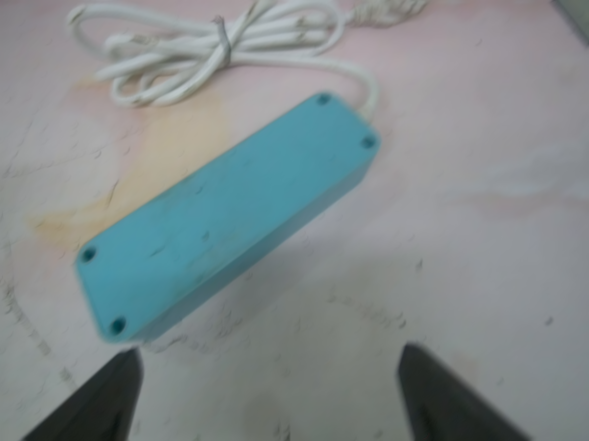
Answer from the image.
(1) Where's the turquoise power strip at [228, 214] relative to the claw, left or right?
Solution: left
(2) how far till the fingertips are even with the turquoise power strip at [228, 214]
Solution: 5.9 cm
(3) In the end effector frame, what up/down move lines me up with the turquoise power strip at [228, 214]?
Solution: 2.2 cm up
